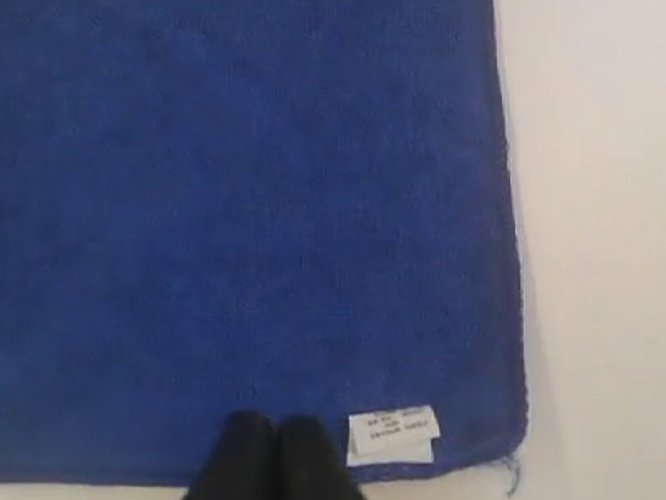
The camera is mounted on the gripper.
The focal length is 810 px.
**Question:** How far is the spot at pixel <197, 403> from where the picture was taken (centimetres)? Leave out the unit.
**Answer:** 26.4

**Question:** Which is nearer to us in this shot, the spot at pixel <436, 50> or the spot at pixel <130, 469>?
**Answer:** spot at pixel <130, 469>

**Question:** How far back from the lens is the spot at pixel <194, 267> (centimetres)? Leave out the unit.
**Answer:** 27.8

